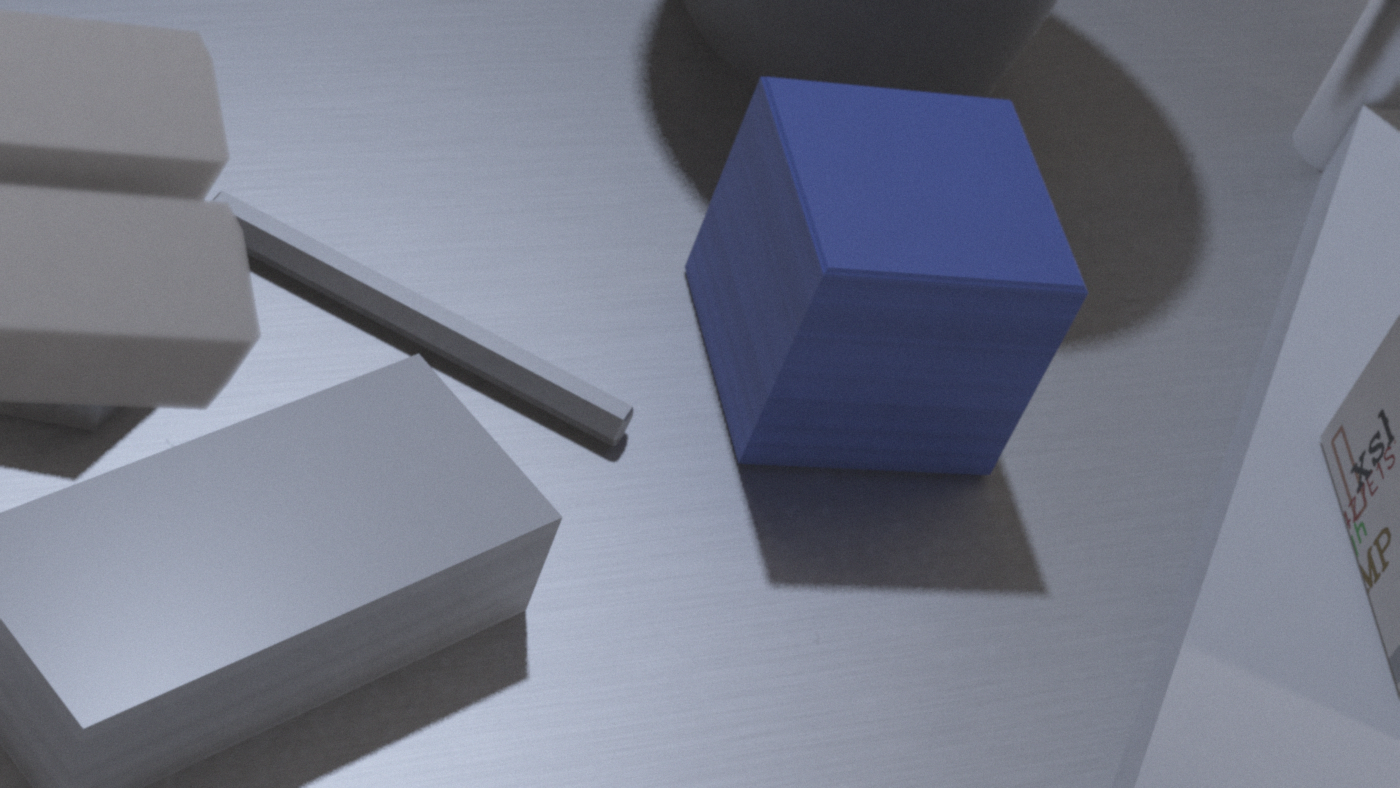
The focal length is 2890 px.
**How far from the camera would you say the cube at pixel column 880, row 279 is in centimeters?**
42

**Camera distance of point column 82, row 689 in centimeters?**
35

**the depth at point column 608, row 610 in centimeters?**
41

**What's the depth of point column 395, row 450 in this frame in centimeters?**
39

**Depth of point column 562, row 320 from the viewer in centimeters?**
45

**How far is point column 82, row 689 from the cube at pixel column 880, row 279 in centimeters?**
13

